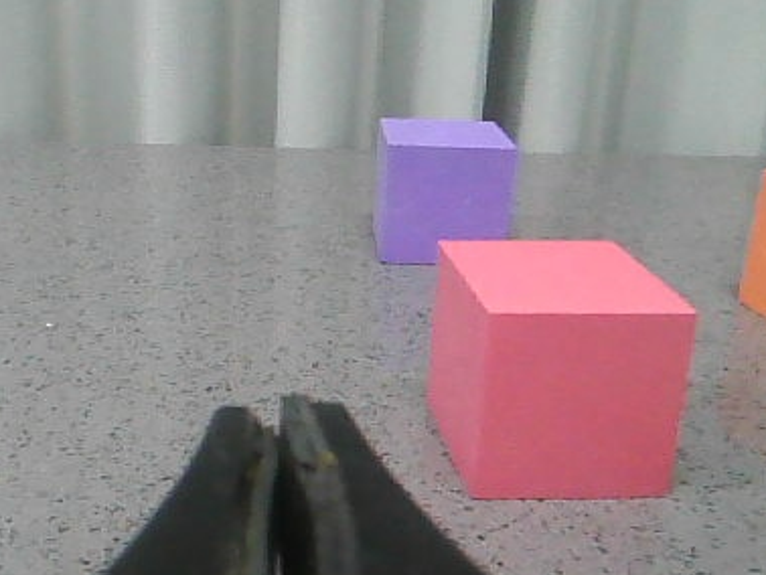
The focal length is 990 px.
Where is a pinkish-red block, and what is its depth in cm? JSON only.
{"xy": [560, 341], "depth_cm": 27.9}
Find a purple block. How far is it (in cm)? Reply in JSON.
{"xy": [446, 173], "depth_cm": 46.7}
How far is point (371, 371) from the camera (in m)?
0.372
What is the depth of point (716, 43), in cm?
70.8
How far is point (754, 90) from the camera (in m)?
0.707
